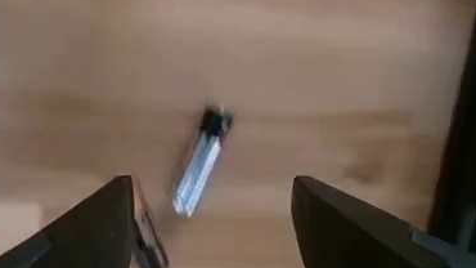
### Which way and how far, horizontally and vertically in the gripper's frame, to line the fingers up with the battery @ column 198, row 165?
0.2cm to the left / 3.3cm down

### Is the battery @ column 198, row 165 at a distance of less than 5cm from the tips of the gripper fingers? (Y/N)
N

